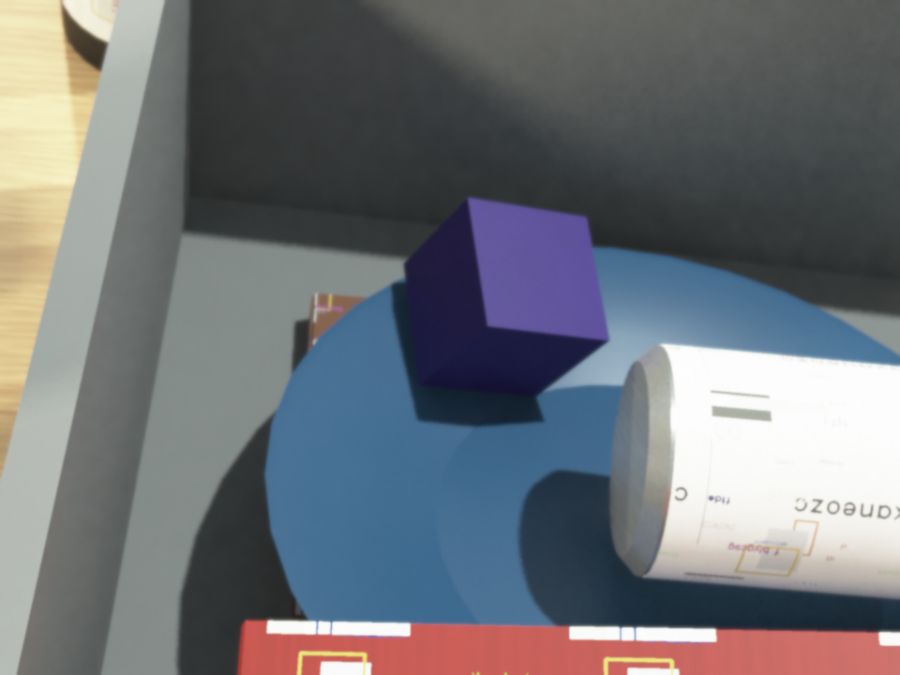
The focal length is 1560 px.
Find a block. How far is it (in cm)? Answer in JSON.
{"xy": [503, 299], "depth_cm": 37.9}
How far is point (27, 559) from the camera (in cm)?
26.2
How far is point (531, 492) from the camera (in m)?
0.390
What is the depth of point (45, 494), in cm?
26.9
